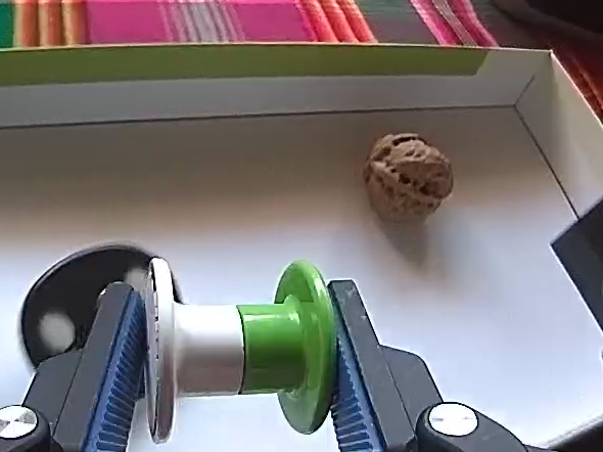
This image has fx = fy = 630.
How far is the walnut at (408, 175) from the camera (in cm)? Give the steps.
Physical size: about 2.8 cm
Opposite edges: (404, 133), (412, 217)
Apparent size = sqrt((412 - 404)^2 + (217 - 133)^2) = 84 px
Distance = focal length * physical size / apparent size = 630 * 2.8 / 84 = 21.0 cm
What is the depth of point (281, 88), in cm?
22.1
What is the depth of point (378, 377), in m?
0.087
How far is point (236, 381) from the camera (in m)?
0.100
